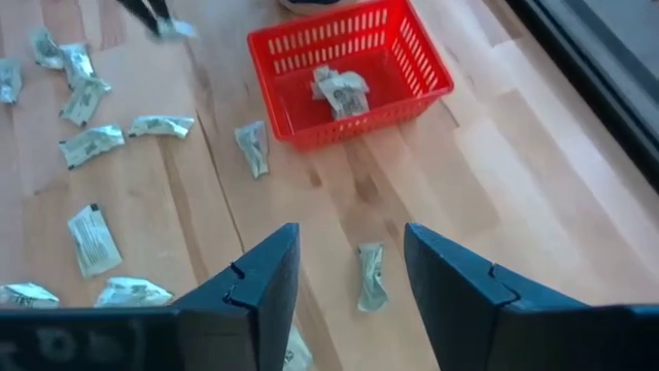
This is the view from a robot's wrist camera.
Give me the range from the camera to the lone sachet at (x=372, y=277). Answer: About 27.4 cm.
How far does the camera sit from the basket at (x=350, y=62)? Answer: About 34.6 cm.
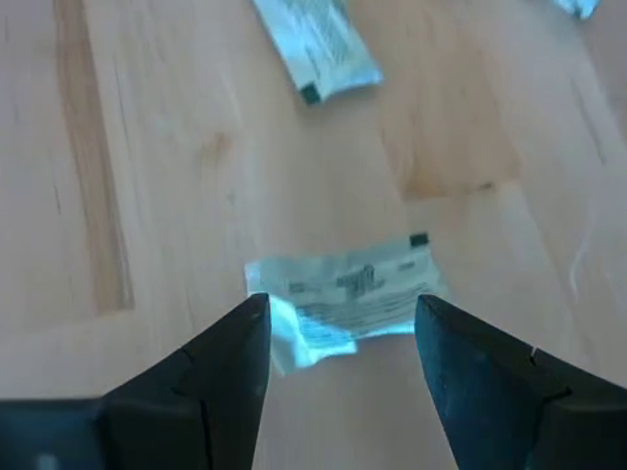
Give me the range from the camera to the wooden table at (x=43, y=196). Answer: About 12.4 cm.
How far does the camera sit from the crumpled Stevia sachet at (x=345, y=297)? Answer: About 12.3 cm.
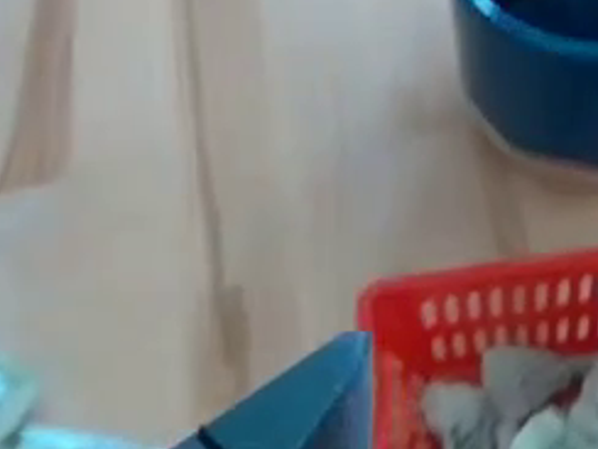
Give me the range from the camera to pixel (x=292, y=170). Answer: About 33.0 cm.
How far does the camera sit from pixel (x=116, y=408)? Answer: About 30.3 cm.
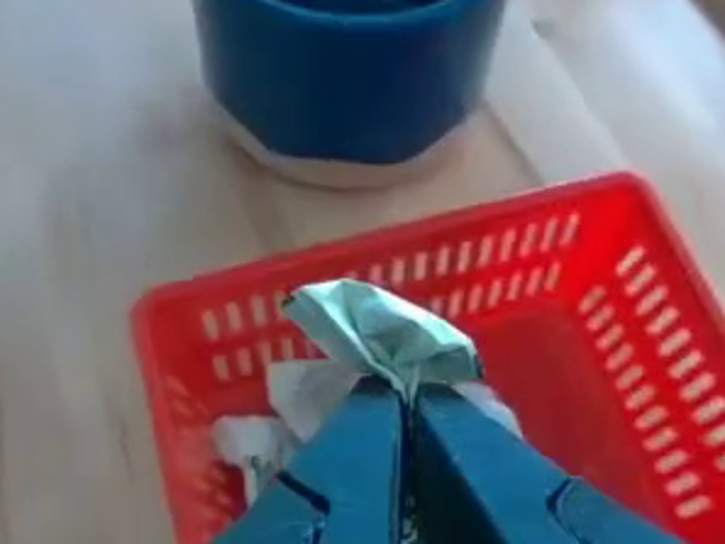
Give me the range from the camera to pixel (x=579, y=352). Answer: About 26.5 cm.
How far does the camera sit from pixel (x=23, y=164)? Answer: About 29.0 cm.
